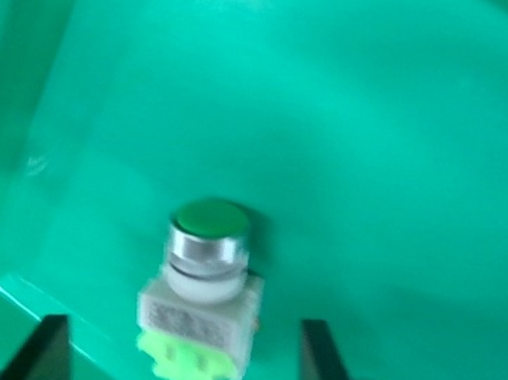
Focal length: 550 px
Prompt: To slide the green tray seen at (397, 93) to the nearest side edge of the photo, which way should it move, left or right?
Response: right

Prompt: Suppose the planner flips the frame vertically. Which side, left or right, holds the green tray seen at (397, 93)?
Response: right

